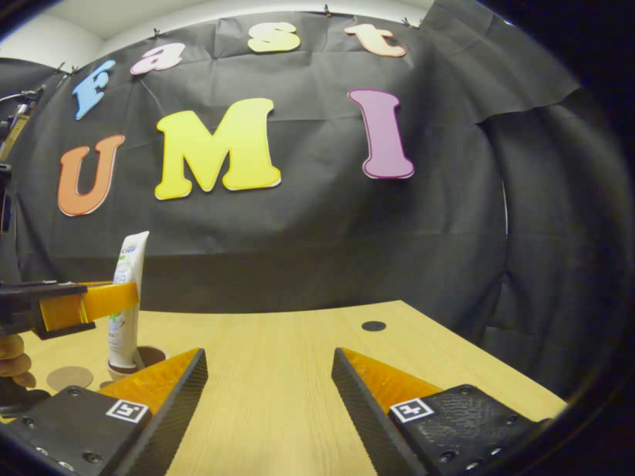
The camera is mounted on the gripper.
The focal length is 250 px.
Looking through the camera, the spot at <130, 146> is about 21.0 in away.
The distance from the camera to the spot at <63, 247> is 18.4 in.
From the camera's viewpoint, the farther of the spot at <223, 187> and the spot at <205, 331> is the spot at <223, 187>.
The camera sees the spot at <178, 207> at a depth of 22.0 in.
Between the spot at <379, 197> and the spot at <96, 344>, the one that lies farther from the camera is the spot at <379, 197>.
